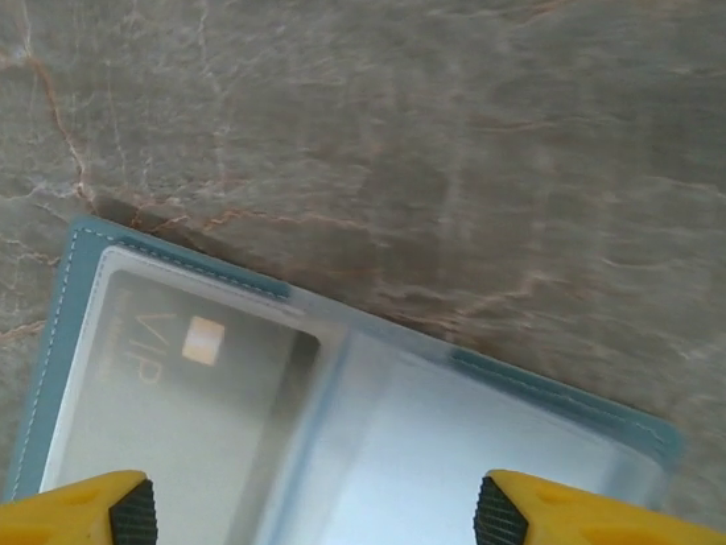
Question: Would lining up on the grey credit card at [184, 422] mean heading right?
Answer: no

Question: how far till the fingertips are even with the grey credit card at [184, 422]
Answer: 3.5 cm

